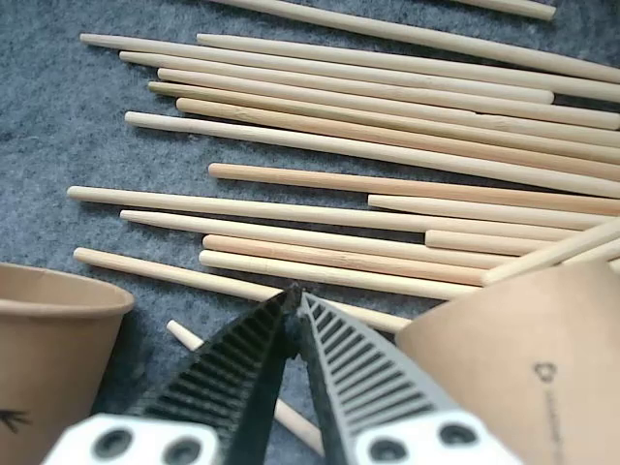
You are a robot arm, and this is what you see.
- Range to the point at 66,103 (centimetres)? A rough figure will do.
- approx. 19 centimetres
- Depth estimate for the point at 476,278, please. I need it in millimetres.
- approx. 140 millimetres
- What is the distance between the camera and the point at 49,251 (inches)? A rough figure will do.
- approx. 7 inches
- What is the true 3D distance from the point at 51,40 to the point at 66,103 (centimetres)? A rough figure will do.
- approx. 4 centimetres
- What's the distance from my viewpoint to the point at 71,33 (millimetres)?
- approx. 200 millimetres
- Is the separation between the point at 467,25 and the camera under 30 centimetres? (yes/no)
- yes
